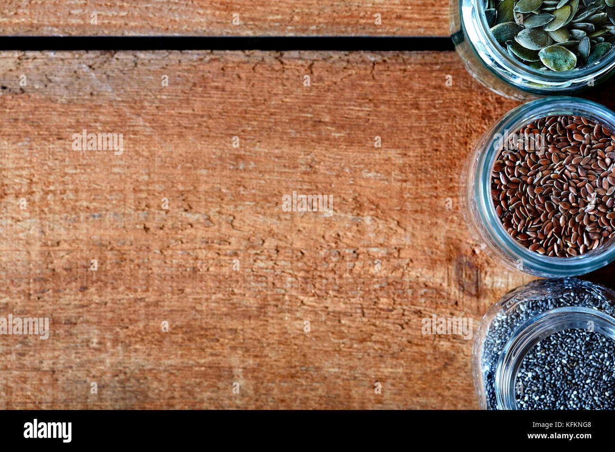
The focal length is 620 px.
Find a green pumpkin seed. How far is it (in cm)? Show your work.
Position in the image: (534, 39)
Endpoints: (514, 37), (552, 40)
Size in the image = √((552 − 514)² + (40 − 37)²) = 38 px
Actual size ≈ 1.2 cm
Depth = focal length × actual size / size in the image = 620 × 1.2 / 38 = 19.6 cm
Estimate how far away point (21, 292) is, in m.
0.238
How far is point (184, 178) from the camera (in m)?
0.237
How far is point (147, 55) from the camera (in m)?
0.235
